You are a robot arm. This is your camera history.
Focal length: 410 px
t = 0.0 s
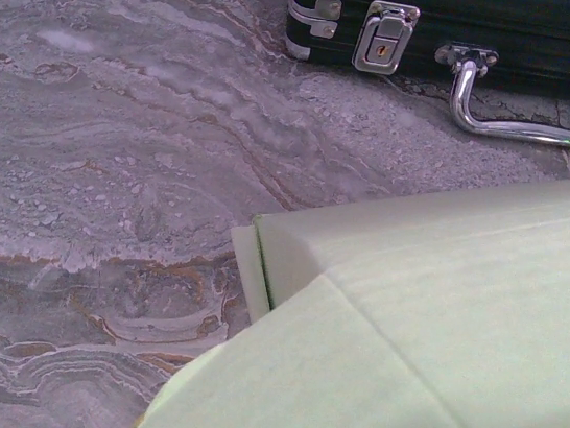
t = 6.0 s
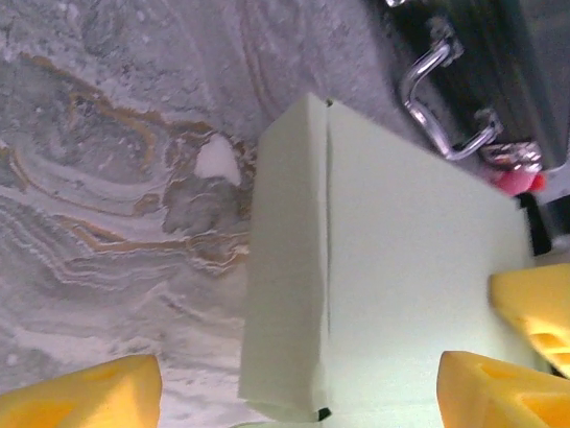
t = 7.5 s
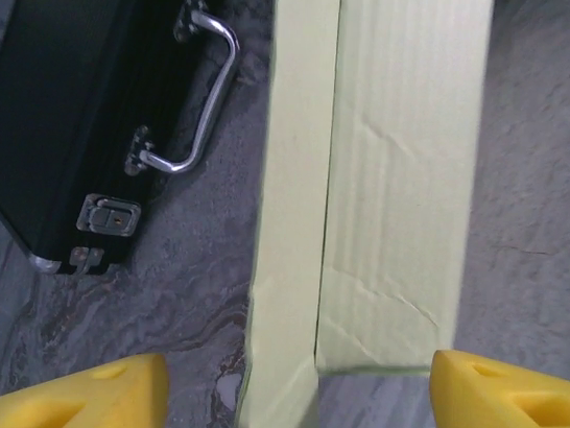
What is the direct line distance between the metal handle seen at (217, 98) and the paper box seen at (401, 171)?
Approximately 19.6cm.
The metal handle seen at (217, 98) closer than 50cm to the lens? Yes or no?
Yes.
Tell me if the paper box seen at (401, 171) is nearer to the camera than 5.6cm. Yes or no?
No.
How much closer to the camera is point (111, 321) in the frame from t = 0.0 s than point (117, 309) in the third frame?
15.9cm.
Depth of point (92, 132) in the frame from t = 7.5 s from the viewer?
Approximately 26.0cm.
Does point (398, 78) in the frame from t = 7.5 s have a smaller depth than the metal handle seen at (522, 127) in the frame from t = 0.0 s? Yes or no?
Yes.
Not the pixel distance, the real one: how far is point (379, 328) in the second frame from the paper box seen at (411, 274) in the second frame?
Approximately 2.7cm.
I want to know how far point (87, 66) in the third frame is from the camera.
Approximately 26.3cm.
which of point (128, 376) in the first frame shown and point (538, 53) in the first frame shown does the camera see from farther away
Point (538, 53) in the first frame shown.
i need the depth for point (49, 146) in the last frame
Approximately 28.1cm.
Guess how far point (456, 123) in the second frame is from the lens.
Approximately 32.9cm.
